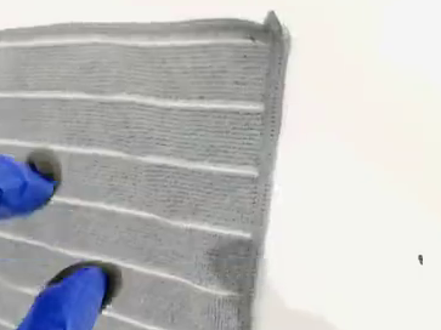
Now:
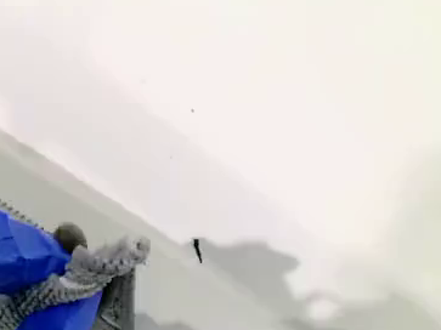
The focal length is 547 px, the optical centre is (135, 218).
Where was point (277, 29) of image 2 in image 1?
out of view
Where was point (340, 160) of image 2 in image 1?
out of view
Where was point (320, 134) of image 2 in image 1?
out of view
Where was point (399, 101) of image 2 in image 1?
out of view
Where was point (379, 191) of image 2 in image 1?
out of view
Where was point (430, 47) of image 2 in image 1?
out of view
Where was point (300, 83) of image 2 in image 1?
out of view
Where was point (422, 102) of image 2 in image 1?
out of view
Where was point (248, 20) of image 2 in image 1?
out of view
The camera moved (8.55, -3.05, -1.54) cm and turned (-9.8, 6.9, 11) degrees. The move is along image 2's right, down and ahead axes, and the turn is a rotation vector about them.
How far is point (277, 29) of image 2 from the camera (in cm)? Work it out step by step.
In image 1: out of view, so can't triangulate
Estimated depth ≈ 15.5 cm
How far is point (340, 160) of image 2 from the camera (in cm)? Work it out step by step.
In image 1: out of view, so can't triangulate
Estimated depth ≈ 16.1 cm
